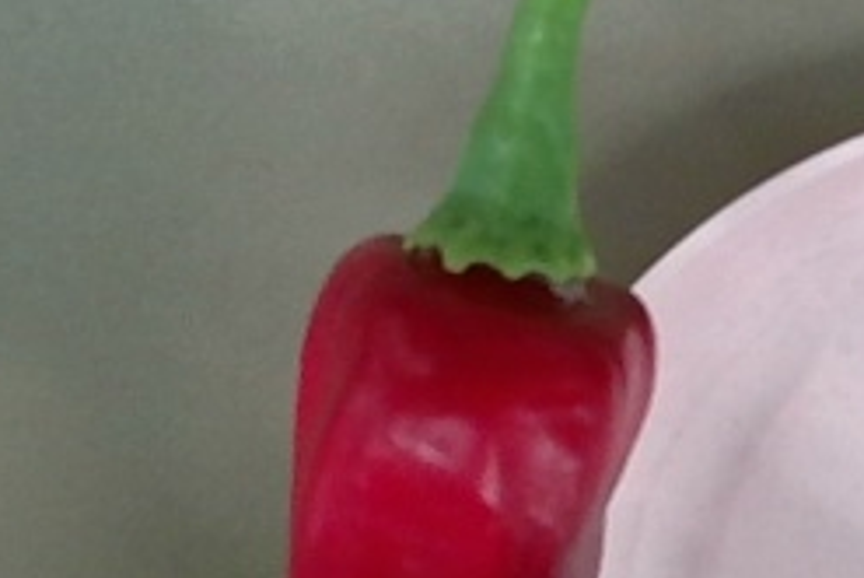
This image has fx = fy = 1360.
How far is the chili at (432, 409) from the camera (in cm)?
12.4
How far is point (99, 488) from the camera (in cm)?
25.5
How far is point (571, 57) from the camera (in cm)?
13.1
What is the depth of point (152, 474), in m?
0.254
